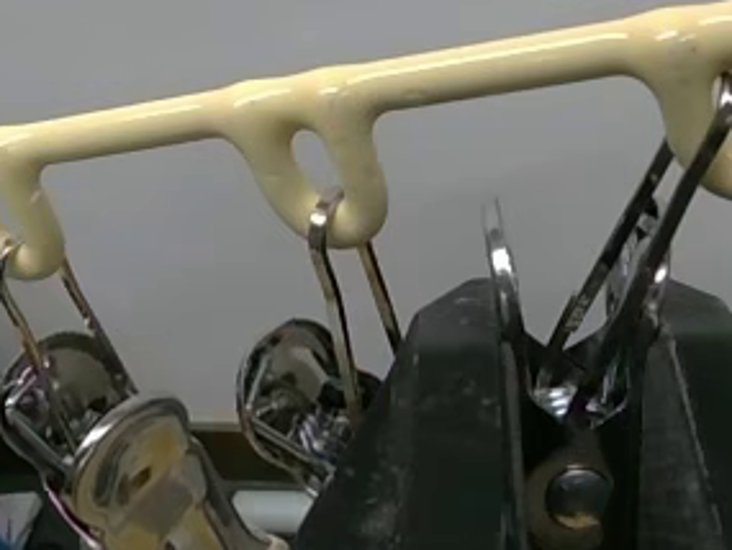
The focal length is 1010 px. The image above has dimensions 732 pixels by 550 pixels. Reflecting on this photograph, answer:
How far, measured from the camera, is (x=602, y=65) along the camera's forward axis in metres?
0.094

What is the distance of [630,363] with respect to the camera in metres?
0.087

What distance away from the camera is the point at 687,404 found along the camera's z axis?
7.3 centimetres

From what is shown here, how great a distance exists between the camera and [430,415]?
74 mm

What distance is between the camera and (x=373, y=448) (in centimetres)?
7.4

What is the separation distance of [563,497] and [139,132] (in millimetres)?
65

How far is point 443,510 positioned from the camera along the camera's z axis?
0.068 metres

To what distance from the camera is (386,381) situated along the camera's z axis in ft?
0.264

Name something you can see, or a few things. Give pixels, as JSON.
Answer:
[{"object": "silvery clip", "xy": [627, 268]}]

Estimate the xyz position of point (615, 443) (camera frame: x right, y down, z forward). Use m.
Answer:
(0.022, 0.014, 0.086)

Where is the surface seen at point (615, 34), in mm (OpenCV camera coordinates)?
(24, -23, 93)

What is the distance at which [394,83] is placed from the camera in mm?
107

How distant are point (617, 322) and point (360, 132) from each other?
1.50 inches
